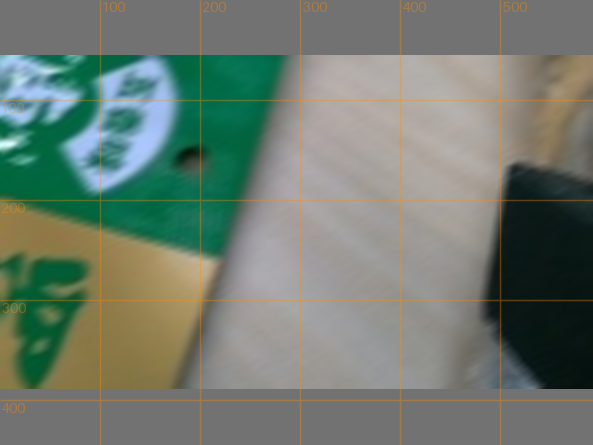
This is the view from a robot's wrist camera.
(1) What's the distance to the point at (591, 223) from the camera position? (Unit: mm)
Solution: That's 87 mm.
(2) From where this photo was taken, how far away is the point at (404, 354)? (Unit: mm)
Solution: Close to 161 mm.
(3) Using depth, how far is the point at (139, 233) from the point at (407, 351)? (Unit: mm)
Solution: About 62 mm, straight-line.
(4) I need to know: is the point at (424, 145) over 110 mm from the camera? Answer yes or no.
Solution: Yes.
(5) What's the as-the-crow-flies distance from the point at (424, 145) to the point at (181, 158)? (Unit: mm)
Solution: I'd say 62 mm.
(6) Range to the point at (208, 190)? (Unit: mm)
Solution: The camera is 165 mm from the point at (208, 190).
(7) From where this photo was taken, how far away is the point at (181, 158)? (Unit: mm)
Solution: Around 167 mm.
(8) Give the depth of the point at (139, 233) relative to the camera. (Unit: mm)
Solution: The depth is 158 mm.
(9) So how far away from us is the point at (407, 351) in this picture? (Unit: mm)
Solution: It's about 161 mm away.
